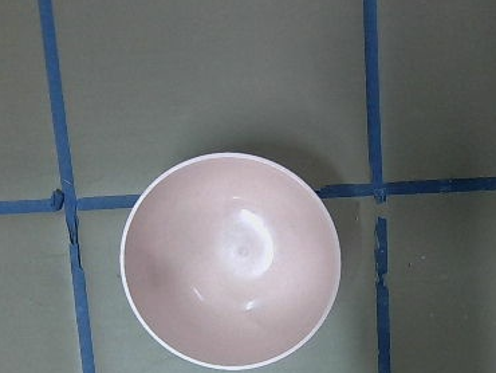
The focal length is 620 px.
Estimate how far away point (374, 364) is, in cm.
50.2
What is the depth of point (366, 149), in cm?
47.5
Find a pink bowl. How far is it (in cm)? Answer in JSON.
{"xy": [231, 247], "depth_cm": 47.9}
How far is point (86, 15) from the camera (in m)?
0.455
